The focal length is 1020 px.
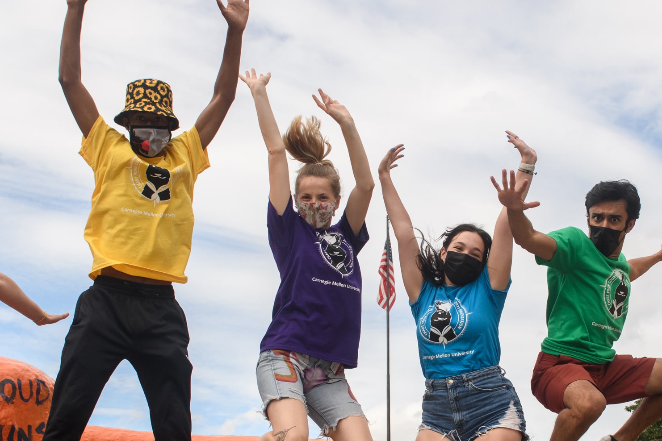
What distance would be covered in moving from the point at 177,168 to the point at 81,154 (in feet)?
1.53

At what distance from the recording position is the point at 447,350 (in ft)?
17.4

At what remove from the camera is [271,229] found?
5.43 metres

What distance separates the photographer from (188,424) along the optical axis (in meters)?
4.91

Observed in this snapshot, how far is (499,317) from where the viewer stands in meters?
5.37

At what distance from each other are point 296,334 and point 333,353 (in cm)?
20

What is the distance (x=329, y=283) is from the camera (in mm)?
5177

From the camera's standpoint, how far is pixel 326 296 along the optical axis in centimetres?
515

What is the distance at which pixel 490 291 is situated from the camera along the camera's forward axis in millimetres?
5414

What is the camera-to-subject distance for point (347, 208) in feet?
18.0

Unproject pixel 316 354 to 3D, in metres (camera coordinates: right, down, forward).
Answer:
(-0.06, 0.66, 5.07)

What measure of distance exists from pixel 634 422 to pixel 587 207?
123cm

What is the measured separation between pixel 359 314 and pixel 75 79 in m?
1.78

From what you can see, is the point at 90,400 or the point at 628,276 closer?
the point at 90,400

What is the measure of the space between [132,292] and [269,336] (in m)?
0.72

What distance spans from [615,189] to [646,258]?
54 cm

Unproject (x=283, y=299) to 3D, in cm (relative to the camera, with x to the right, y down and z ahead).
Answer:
(-23, 41, 526)

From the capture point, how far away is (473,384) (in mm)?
5224

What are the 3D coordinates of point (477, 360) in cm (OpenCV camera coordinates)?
(77, 73, 527)
